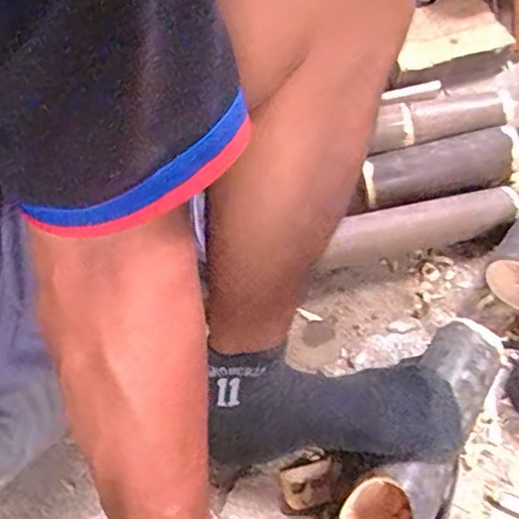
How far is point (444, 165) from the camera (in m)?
0.69
